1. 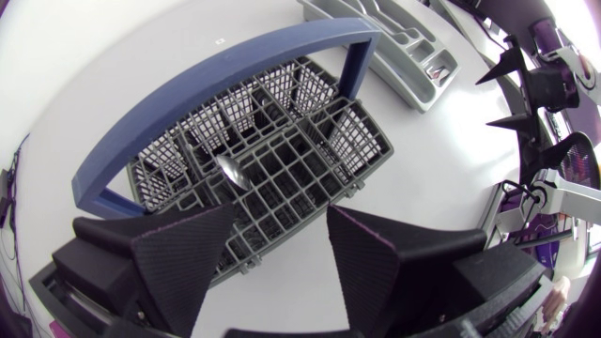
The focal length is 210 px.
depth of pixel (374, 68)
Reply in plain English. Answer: I'd say 36.2 cm.
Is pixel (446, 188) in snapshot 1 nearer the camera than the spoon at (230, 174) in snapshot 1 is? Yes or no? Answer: no
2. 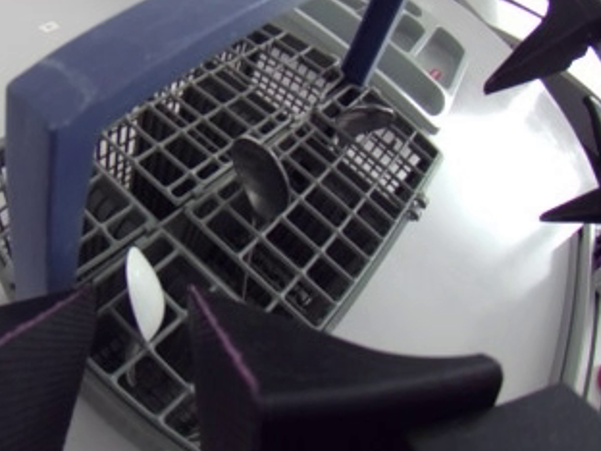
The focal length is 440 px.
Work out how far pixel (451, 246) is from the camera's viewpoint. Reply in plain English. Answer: Pixel (451, 246) sits about 39.9 cm away.
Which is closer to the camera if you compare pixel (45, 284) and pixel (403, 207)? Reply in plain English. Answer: Pixel (45, 284) is closest.
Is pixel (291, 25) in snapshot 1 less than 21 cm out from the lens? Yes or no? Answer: no
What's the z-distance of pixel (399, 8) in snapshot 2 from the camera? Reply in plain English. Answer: 20.8 cm, roughly.
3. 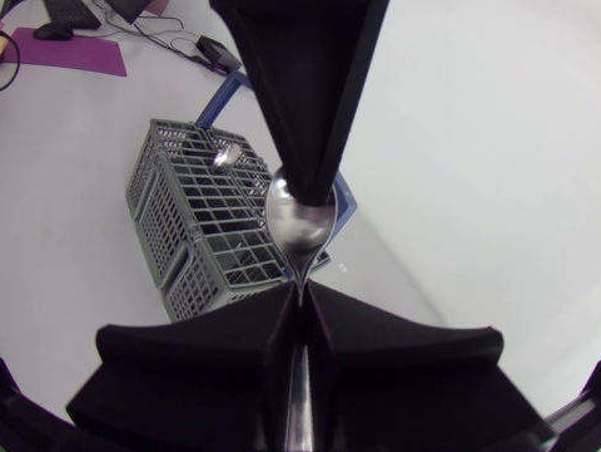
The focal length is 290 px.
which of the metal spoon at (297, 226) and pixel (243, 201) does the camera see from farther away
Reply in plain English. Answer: Pixel (243, 201) sits farther back.
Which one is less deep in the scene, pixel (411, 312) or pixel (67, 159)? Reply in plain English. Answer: Pixel (67, 159) is the nearer one.
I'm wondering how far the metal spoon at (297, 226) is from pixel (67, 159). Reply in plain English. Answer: Around 38.1 cm, point to point.
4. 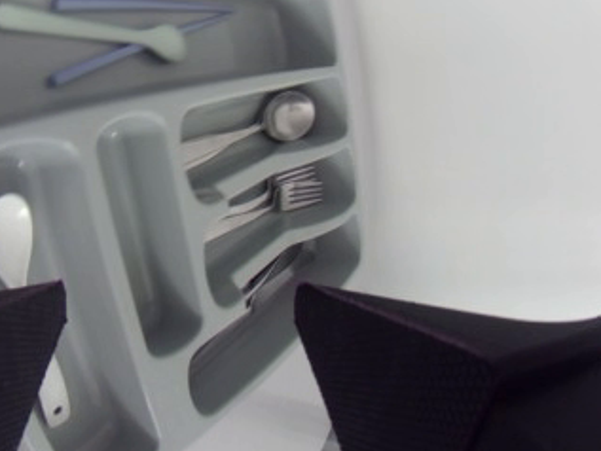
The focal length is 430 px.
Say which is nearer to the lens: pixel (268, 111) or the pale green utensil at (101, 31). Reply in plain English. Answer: The pale green utensil at (101, 31) is closer.
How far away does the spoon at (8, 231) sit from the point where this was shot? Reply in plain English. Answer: Approximately 15.9 cm.
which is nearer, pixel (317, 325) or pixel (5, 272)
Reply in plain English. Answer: Pixel (317, 325) is closer.
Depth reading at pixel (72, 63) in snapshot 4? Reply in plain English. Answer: 19.1 cm.
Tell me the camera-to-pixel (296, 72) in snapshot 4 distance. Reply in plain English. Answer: That's 30.4 cm.
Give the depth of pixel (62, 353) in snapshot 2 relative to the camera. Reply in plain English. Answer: Looks like 7.7 cm.
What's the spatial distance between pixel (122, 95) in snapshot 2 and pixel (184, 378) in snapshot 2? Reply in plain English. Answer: Around 9.9 cm, point to point.
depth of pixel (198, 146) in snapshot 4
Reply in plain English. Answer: Roughly 27.7 cm.
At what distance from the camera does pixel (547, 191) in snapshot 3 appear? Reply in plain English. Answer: About 51.3 cm.
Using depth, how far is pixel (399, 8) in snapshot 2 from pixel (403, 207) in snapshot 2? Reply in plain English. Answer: 10.2 cm
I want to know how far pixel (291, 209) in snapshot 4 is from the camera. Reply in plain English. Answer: 38.8 cm from the camera.
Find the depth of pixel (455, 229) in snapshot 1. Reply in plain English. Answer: I'd estimate 27.1 cm.
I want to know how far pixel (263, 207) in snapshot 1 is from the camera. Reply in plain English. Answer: 15.8 cm, roughly.
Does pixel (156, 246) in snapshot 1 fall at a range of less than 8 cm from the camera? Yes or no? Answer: yes
